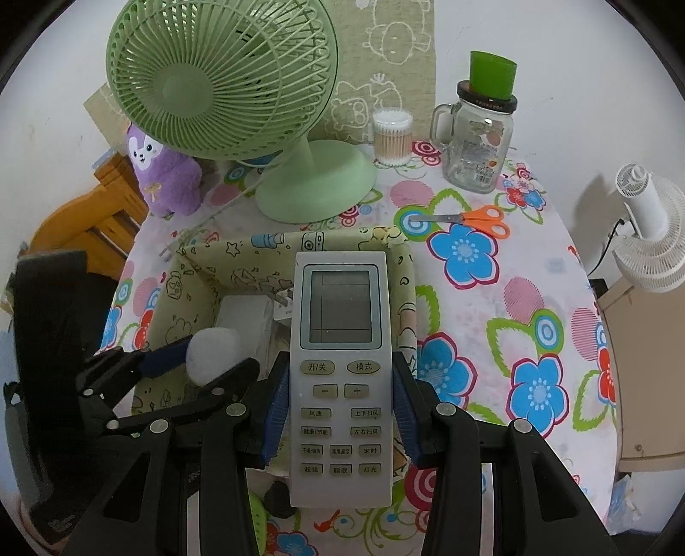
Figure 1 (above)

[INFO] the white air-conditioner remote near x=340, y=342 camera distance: 11 cm.
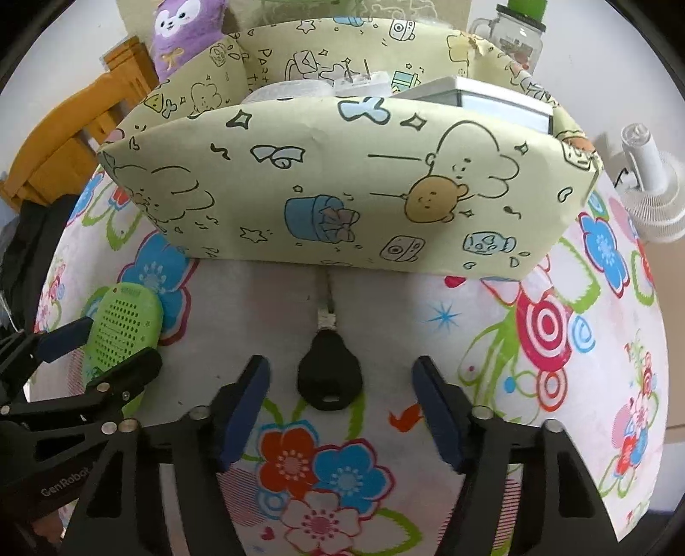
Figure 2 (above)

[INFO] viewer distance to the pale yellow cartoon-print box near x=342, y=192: 8 cm.
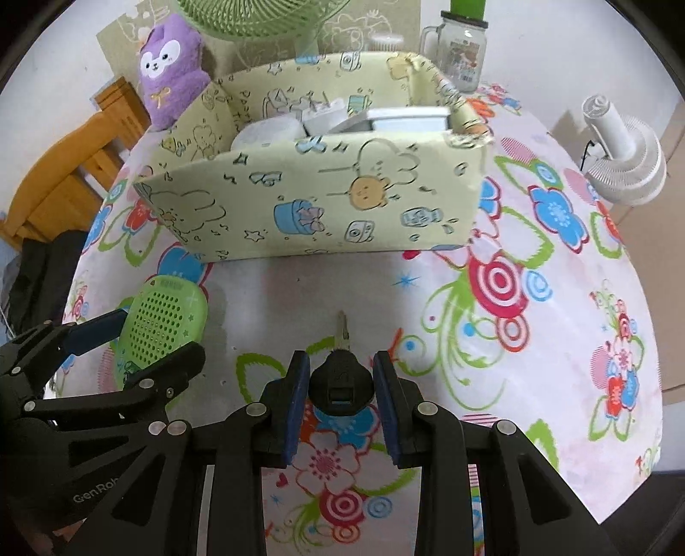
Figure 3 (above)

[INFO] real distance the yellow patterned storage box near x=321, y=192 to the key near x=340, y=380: 9 cm.
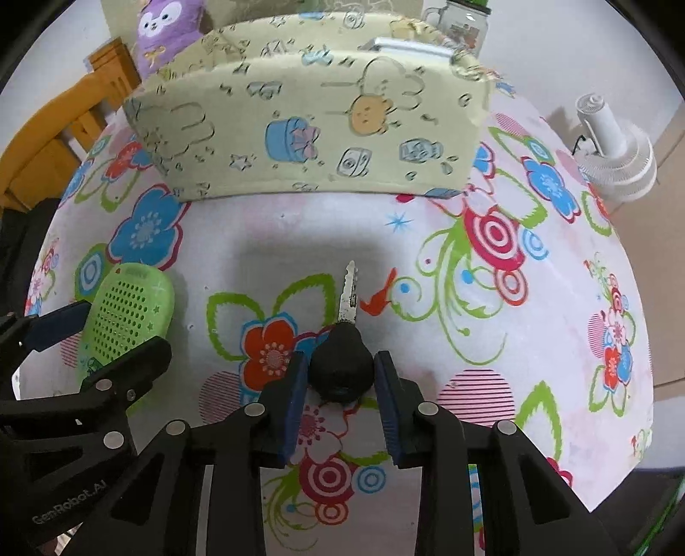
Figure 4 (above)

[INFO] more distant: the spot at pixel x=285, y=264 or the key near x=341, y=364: The spot at pixel x=285, y=264.
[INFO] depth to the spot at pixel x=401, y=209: 17 cm.
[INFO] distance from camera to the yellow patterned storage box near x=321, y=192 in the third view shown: 13 cm.
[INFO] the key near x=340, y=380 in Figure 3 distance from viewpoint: 11 cm.
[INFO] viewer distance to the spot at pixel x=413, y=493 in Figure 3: 12 cm.
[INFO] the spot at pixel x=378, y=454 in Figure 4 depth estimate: 11 cm.
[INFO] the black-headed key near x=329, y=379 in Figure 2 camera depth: 12 cm.
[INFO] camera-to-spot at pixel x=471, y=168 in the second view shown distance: 6 cm.
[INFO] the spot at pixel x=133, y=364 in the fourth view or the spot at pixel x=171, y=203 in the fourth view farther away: The spot at pixel x=171, y=203 in the fourth view.
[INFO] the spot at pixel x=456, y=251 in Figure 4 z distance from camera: 16 cm.
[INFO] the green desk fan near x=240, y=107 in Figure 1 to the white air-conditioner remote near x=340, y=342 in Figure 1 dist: 17 cm.
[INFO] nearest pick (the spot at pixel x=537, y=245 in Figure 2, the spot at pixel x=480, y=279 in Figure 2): The spot at pixel x=537, y=245 in Figure 2.
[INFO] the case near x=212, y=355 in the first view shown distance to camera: 16 cm.
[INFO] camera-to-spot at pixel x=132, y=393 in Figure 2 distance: 9 cm.
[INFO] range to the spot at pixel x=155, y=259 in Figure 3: 21 cm.
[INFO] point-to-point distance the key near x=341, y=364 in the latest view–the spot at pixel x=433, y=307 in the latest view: 6 cm.
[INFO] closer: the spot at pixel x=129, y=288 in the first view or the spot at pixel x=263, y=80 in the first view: The spot at pixel x=263, y=80 in the first view.
